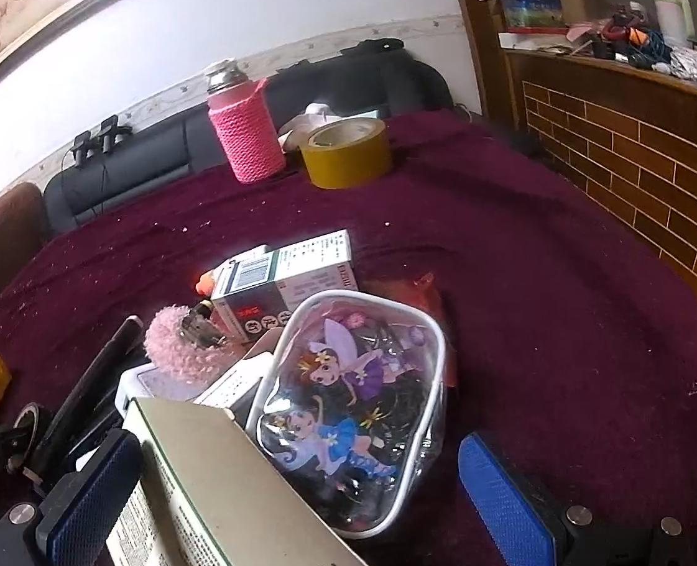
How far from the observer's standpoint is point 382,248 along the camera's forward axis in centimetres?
30.2

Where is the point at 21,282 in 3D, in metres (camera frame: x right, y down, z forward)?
(-0.602, -0.019, 0.519)

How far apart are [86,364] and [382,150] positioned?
377 millimetres

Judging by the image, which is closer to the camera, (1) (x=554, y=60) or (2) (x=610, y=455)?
(2) (x=610, y=455)

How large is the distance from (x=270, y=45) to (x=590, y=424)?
175.2 centimetres

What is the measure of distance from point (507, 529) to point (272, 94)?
61.56 inches

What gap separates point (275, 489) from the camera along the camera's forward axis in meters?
0.104

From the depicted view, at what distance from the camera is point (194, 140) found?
1359mm

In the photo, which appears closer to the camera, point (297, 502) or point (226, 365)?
point (297, 502)

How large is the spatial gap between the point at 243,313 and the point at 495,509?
0.152 metres

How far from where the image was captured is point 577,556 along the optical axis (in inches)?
2.01

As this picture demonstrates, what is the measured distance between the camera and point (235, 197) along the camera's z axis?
0.487 m

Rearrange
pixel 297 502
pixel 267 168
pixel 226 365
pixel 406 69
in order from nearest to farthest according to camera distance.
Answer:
pixel 297 502 → pixel 226 365 → pixel 267 168 → pixel 406 69

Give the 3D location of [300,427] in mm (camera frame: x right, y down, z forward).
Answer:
(-18, 54, 135)

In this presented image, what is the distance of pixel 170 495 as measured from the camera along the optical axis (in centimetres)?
8.4

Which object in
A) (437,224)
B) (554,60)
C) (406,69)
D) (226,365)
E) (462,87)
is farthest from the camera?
(462,87)

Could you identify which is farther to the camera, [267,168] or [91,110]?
[91,110]

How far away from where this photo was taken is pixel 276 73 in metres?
1.491

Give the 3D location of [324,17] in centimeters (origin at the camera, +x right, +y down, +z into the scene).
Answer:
(-6.1, -118.2, 139.0)

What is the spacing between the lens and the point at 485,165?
0.379 m

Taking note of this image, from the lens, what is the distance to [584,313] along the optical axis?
0.652ft

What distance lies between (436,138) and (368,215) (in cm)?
21.4

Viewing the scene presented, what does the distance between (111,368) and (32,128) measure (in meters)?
2.009
